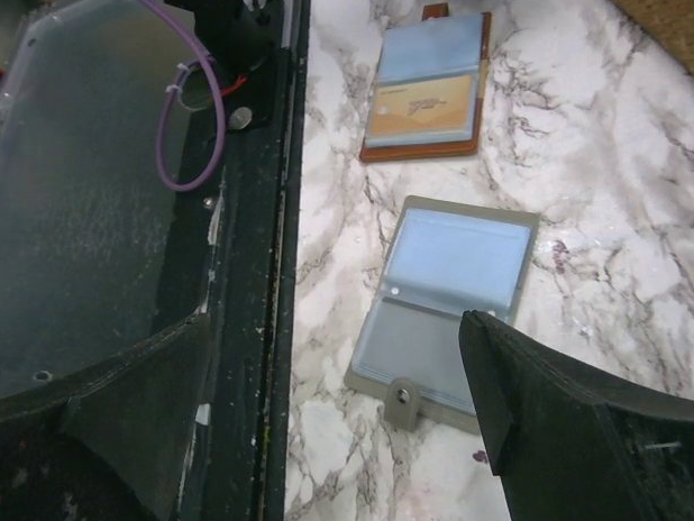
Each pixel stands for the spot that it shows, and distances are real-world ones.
(1) Can you measure the spot at pixel column 121, row 71 to the spot at pixel column 106, row 440?
Solution: roughly 0.674 meters
(2) Which one is closer up, the spot at pixel column 266, row 213 or the spot at pixel column 583, row 334?
Solution: the spot at pixel column 583, row 334
(3) Tell me how far into the scene the spot at pixel column 364, row 108 sits, measured from the camera.
Solution: roughly 0.426 meters
(4) Which is at a greater distance from the camera, the spot at pixel column 215, row 272 or the spot at pixel column 106, row 440?
Solution: the spot at pixel column 215, row 272
(5) How far does the spot at pixel column 121, row 71 lie from the point of view of this shot?
Solution: roughly 0.625 meters
(6) What is the Euclidean distance between the spot at pixel column 583, row 334 and the spot at pixel column 266, row 213?
Solution: roughly 0.286 meters
